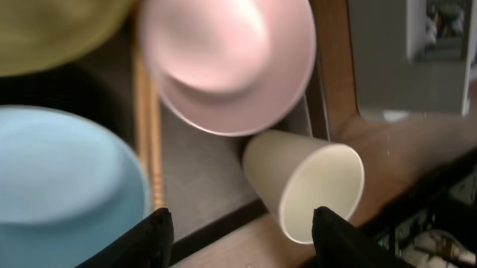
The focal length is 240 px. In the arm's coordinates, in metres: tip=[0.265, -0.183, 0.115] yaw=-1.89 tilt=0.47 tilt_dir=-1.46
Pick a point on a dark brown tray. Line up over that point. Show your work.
Dark brown tray: pixel (193, 179)
Where the gripper would land: (177, 139)
Offset right in the image ≈ 0.013 m
Offset up in the image ≈ -0.039 m
Image right, in the arm's axes = (cos(yaw), sin(yaw)) = (cos(-1.89), sin(-1.89)) = (-0.314, -0.949)
Image up, in the arm's axes = (-sin(yaw), cos(yaw)) = (0.949, -0.314)
Move = offset right · image right + offset up · image up = 0.013 · (-0.314, -0.949) + (-0.039) · (0.949, -0.314) = (-0.041, 0.000) m
Target = tip + move = (0.265, -0.183) + (-0.041, 0.000) = (0.224, -0.183) m
Length of the move = √((-0.041)² + 0.000²) = 0.041 m
Lined up to begin with (within 0.02 m)? 0.041 ≥ 0.02, so no
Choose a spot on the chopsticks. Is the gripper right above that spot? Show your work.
Chopsticks: pixel (145, 134)
Where the gripper would land: (177, 139)
Offset right in the image ≈ -0.024 m
Offset up in the image ≈ 0.007 m
Image right, in the arm's axes = (cos(yaw), sin(yaw)) = (cos(-1.89), sin(-1.89)) = (-0.314, -0.949)
Image up, in the arm's axes = (-sin(yaw), cos(yaw)) = (0.949, -0.314)
Move = offset right · image right + offset up · image up = -0.024 · (-0.314, -0.949) + 0.007 · (0.949, -0.314) = (0.014, 0.021) m
Target = tip + move = (0.265, -0.183) + (0.014, 0.021) = (0.279, -0.162) m
Length of the move = √(0.014² + 0.021²) = 0.025 m
Lined up (within 0.02 m)? 0.025 ≥ 0.02, so no
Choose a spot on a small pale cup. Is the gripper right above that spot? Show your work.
Small pale cup: pixel (305, 185)
Where the gripper would land: (177, 139)
Offset right in the image ≈ 0.098 m
Offset up in the image ≈ -0.039 m
Image right, in the arm's axes = (cos(yaw), sin(yaw)) = (cos(-1.89), sin(-1.89)) = (-0.314, -0.949)
Image up, in the arm's axes = (-sin(yaw), cos(yaw)) = (0.949, -0.314)
Move = offset right · image right + offset up · image up = 0.098 · (-0.314, -0.949) + (-0.039) · (0.949, -0.314) = (-0.068, -0.081) m
Target = tip + move = (0.265, -0.183) + (-0.068, -0.081) = (0.197, -0.264) m
Length of the move = √((-0.068)² + (-0.081)²) = 0.106 m
Lined up (within 0.02 m)? 0.106 ≥ 0.02, so no
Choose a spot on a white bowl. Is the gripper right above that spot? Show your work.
White bowl: pixel (226, 60)
Where the gripper would land: (177, 139)
Offset right in the image ≈ 0.044 m
Offset up in the image ≈ 0.064 m
Image right, in the arm's axes = (cos(yaw), sin(yaw)) = (cos(-1.89), sin(-1.89)) = (-0.314, -0.949)
Image up, in the arm's axes = (-sin(yaw), cos(yaw)) = (0.949, -0.314)
Move = offset right · image right + offset up · image up = 0.044 · (-0.314, -0.949) + 0.064 · (0.949, -0.314) = (0.047, -0.062) m
Target = tip + move = (0.265, -0.183) + (0.047, -0.062) = (0.312, -0.245) m
Length of the move = √(0.047² + (-0.062)²) = 0.078 m
Lined up (within 0.02 m)? 0.078 ≥ 0.02, so no
